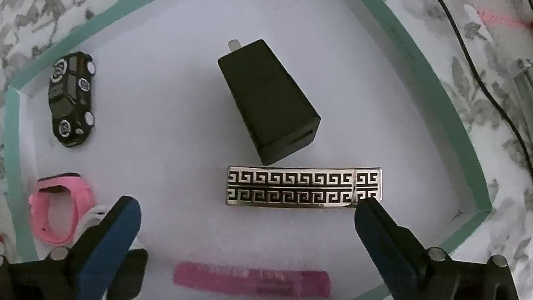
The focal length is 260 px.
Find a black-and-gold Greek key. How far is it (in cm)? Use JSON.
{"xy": [305, 188], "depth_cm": 12.4}
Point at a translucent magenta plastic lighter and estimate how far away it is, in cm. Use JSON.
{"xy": [252, 285], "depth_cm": 12.1}
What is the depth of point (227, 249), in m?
0.133
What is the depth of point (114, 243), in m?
0.078
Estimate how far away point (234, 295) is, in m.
0.125
